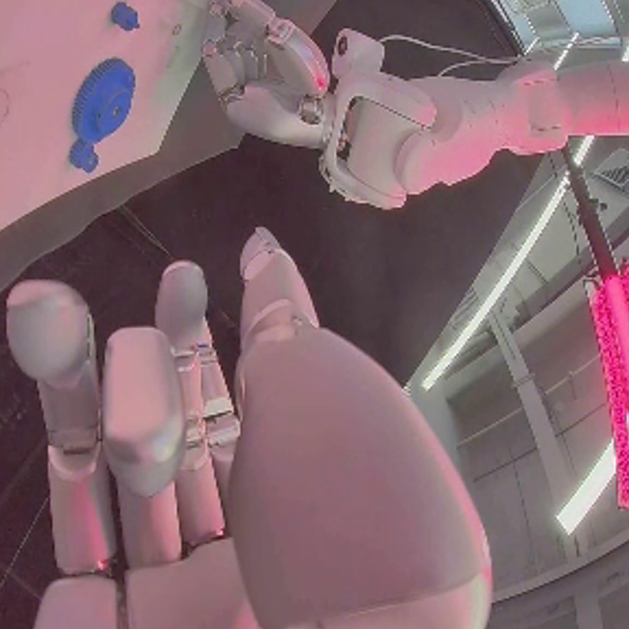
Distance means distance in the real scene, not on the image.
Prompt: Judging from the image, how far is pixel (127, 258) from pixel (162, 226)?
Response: 143mm.

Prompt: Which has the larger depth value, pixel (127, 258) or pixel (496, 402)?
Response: Pixel (496, 402).

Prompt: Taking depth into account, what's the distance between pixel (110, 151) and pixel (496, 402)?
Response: 2734mm.

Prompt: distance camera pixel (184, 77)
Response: 290mm.

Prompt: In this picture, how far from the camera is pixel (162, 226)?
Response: 806mm.

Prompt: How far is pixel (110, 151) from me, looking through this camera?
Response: 249mm.

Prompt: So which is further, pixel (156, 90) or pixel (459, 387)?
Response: Pixel (459, 387).

